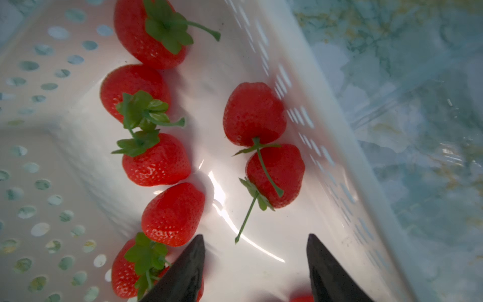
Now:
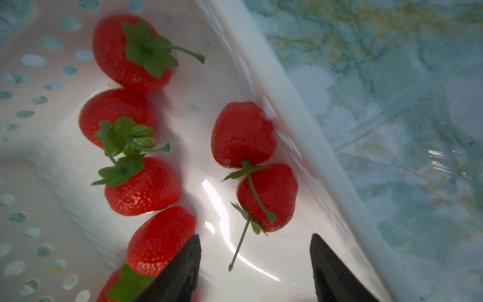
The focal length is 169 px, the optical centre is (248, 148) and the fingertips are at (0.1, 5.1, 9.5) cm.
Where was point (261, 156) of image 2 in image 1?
[271, 134]
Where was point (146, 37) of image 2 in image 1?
[164, 12]
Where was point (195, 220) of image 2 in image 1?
[204, 197]
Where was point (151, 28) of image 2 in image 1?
[169, 4]
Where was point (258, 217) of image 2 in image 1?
[265, 190]
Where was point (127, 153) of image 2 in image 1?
[143, 127]
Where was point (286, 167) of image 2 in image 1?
[294, 148]
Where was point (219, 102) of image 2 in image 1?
[230, 83]
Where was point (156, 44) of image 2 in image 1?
[173, 20]
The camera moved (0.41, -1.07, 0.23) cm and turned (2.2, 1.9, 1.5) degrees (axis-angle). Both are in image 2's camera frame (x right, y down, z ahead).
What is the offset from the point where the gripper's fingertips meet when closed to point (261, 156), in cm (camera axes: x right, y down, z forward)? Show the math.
Same point in image 1: (271, 134)
Lens distortion: small, but non-square pixels can throw off triangulation
Estimated depth ≈ 10.5 cm
Right of the camera = (x − centre x) × depth ÷ focal length = (261 − 248) × 10.5 ÷ 169 = 0.8 cm
Down from the camera = (y − centre y) × depth ÷ focal length = (156 − 148) × 10.5 ÷ 169 = 0.5 cm
From the fingertips = (right, down, depth) − fingertips = (0.8, 0.5, 10.5) − (0.1, 5.1, 9.5) = (0.7, -4.6, 1.0) cm
Between the fingers? no
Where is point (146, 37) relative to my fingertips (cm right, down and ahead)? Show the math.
Same point in image 1: (164, 12)
Lens distortion: small
Without the rotation = (164, 12) rotated by (-2.2, -1.9, -1.5) degrees = (156, 22)
Shift in y = 22 − 37 = -15 px
Pixels from centre = 22 − 148 = -126 px
Depth = (focal length × move down − pixels from centre × move ahead) ÷ shift = (169 × (-1.07) − (-126) × 0.23) ÷ (-15) = (-180.83 − (-28.98)) ÷ (-15) = -151.85 ÷ (-15) = 10.1 cm
Right of the camera ≈ -6.2 cm
Down from the camera ≈ -6.2 cm
From the fingertips = (right, down, depth) − fingertips = (-6.2, -6.2, 10.1) − (0.1, 5.1, 9.5) = (-6.3, -11.3, 0.6) cm
Between the fingers? no
